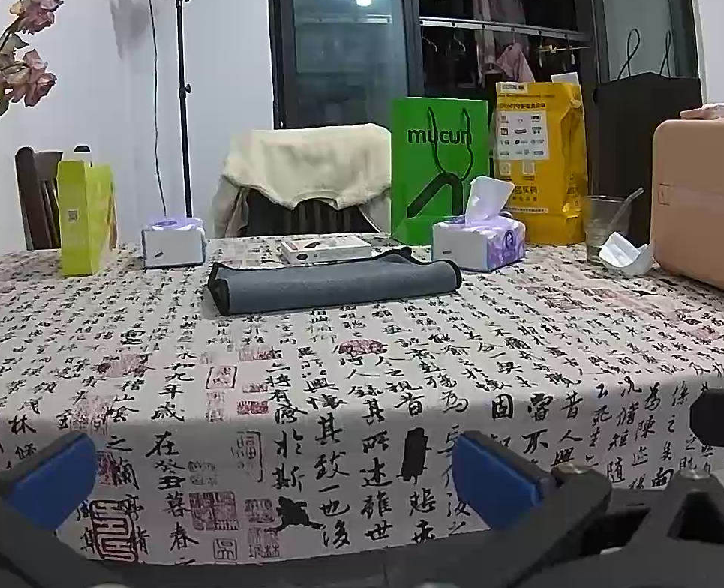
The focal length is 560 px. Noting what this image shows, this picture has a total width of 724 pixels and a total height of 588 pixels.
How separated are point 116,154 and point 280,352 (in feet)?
5.442

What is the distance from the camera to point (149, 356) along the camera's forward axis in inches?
18.95

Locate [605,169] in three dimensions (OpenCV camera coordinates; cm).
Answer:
(51.4, -25.3, 107.0)

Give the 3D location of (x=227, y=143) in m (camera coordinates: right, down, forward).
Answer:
(-0.556, -0.640, 2.262)

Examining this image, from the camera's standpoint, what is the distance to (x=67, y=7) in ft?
4.436

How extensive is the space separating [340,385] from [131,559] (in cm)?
22.4

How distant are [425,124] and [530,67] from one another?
8.772ft

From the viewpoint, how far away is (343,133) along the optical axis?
1.862 meters

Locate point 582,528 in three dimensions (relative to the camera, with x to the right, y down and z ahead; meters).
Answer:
(0.036, 0.037, 0.079)

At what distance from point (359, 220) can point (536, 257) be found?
1054 mm

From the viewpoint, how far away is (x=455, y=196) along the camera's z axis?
103.5 cm

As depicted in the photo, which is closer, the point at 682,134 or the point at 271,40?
the point at 682,134

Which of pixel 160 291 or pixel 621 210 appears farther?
pixel 621 210

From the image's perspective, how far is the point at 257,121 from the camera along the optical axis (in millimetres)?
2299

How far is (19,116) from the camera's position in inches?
43.01

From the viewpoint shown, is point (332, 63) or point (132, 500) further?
point (332, 63)

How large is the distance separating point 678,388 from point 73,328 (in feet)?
2.006

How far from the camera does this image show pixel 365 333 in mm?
551

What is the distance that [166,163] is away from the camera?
2.096 meters

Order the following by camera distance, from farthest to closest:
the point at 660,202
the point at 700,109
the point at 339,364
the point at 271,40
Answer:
1. the point at 271,40
2. the point at 660,202
3. the point at 700,109
4. the point at 339,364

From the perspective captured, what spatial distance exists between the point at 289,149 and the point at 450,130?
0.928m

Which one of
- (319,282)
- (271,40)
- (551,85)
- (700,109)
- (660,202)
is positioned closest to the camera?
(319,282)

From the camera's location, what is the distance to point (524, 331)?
55.4 cm
